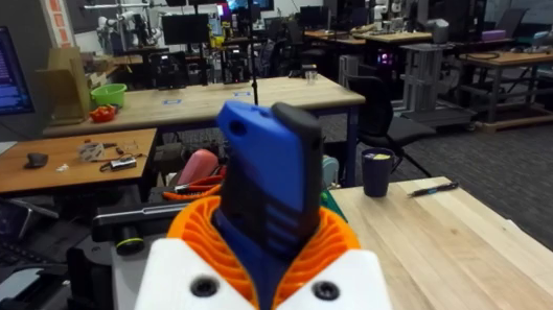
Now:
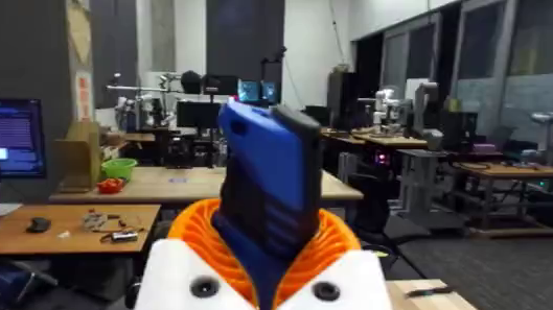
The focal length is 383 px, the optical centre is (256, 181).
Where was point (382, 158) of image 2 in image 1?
[384, 57]
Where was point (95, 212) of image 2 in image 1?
[91, 142]
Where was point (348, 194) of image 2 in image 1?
[350, 99]
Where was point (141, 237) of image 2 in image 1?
[140, 163]
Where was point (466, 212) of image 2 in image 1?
[473, 106]
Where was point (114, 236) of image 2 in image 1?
[113, 164]
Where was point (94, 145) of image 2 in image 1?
[78, 72]
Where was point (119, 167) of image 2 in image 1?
[109, 93]
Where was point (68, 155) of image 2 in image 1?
[53, 85]
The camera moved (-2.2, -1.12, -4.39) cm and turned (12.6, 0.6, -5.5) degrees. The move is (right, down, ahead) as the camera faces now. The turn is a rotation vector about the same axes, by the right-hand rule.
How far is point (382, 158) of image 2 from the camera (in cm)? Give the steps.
In image 1: (384, 57)
Lens distortion: small
With the camera's turn undone = (384, 57) rotated by (-12.6, -0.6, 5.5) degrees = (381, 157)
Parallax in x = 381 − 382 = -1 px, too small to triangulate
Estimated depth ≈ 465.7 cm
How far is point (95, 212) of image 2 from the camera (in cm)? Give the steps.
In image 1: (91, 142)
Lens distortion: small
With the camera's turn undone = (91, 142) rotated by (-12.6, -0.6, 5.5) degrees = (87, 211)
Parallax in x = 87 − 95 = -8 px, too small to triangulate
Estimated depth ≈ 188.4 cm
